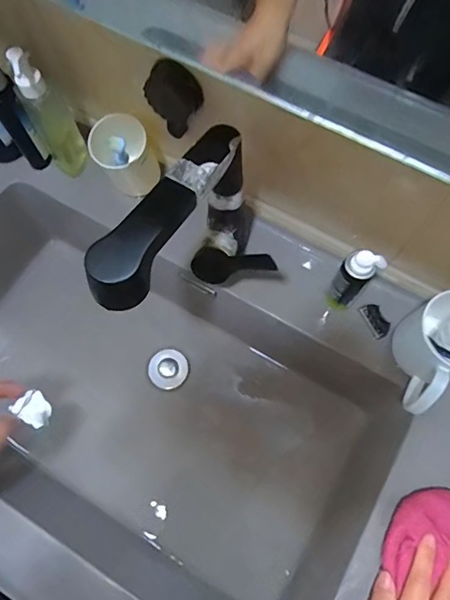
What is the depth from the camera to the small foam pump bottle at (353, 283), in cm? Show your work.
Opposite edges: (378, 254), (329, 305)
Physical size across the line of sight ≈ 7.7 cm
Apparent size = √((378 − 329)² + (305 − 254)²) = 71 px
Focal length ≈ 440 px
Distance from the camera = focal length × physical size ÷ apparent size = 440 × 7.7 ÷ 71 = 47.7 cm
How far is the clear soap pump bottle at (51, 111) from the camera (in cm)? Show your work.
Opposite edges: (10, 47), (80, 174)
Physical size across the line of sight ≈ 17.3 cm
Apparent size = √((80 − 10)² + (174 − 47)²) = 145 px
Distance from the camera = focal length × physical size ÷ apparent size = 440 × 17.3 ÷ 145 = 52.5 cm
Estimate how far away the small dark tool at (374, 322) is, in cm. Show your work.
Opposite edges: (366, 304), (385, 337)
Physical size across the line of sight ≈ 4.5 cm
Apparent size = √((385 − 366)² + (337 − 304)²) = 38 px
Distance from the camera = focal length × physical size ÷ apparent size = 440 × 4.5 ÷ 38 = 52.1 cm
